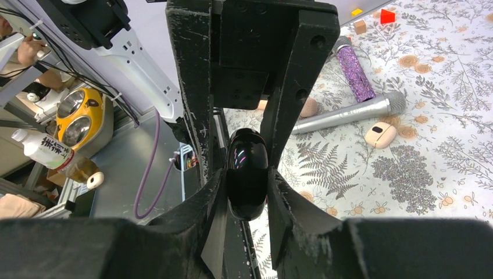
- approach-axis distance from the fingertips to the cloth at (x=425, y=177) (millimetres): 141
- the cloth at (x=425, y=177) left or right of hand: right
